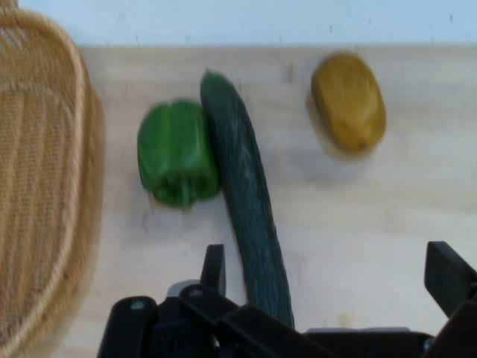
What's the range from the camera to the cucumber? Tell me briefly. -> That's 39.5 centimetres.
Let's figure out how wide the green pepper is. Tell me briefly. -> About 6.2 centimetres.
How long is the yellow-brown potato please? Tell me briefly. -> around 8.5 centimetres
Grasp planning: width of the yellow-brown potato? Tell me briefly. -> Probably around 5.0 centimetres.
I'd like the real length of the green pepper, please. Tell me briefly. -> About 9.4 centimetres.
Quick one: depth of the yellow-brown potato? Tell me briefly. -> Around 37.3 centimetres.
